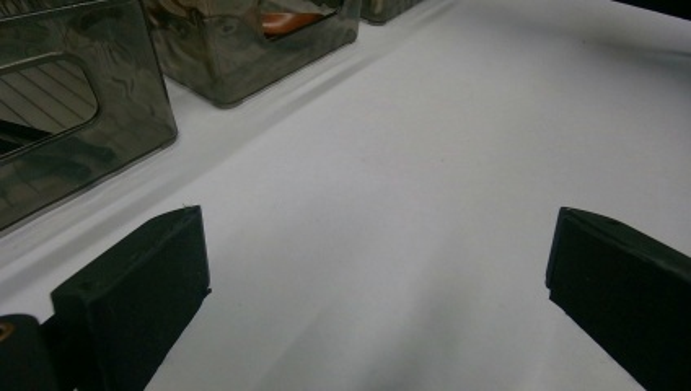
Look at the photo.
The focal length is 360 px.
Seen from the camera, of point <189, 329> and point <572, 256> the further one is point <189, 329>.
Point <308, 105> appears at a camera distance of 9.2 inches.
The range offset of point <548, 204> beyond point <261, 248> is 1.4 inches.
